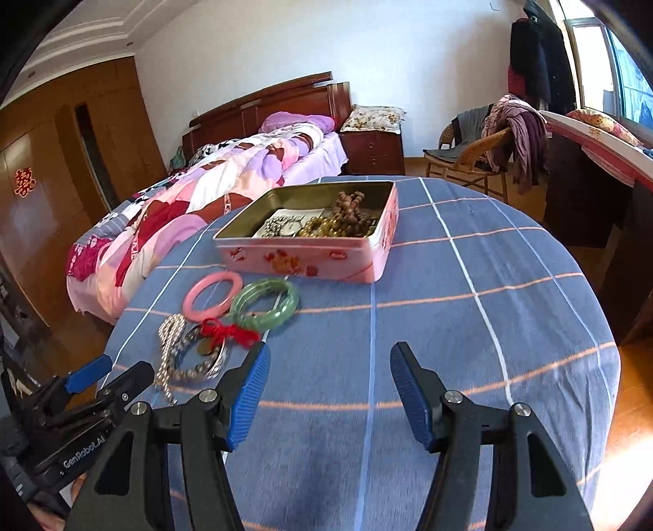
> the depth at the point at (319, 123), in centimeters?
168.3 cm.
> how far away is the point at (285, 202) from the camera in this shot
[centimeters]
38.0 cm.
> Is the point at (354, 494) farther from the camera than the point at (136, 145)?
No.
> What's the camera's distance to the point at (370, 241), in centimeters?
20.4 cm.
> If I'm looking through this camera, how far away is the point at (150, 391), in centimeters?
16.9 cm.
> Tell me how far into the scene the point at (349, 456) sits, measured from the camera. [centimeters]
11.8 cm.
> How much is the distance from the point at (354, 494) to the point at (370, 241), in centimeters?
18.3 cm.
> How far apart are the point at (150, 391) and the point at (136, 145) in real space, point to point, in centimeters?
363.5 cm.
